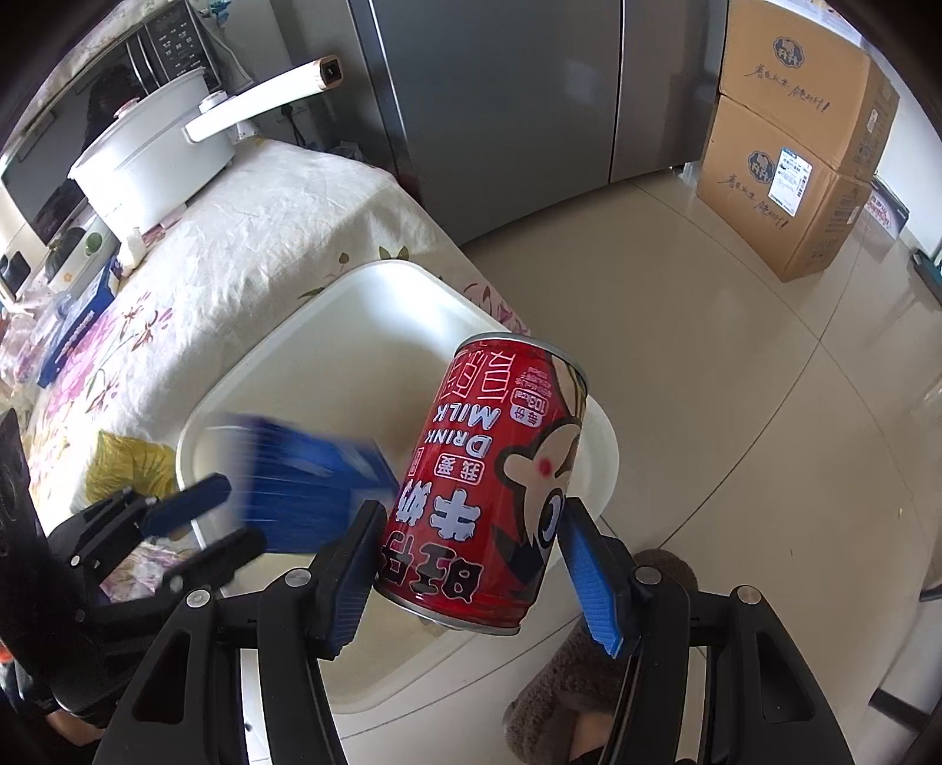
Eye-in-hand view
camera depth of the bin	0.276 metres.
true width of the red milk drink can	0.047 metres.
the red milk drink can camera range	0.097 metres.
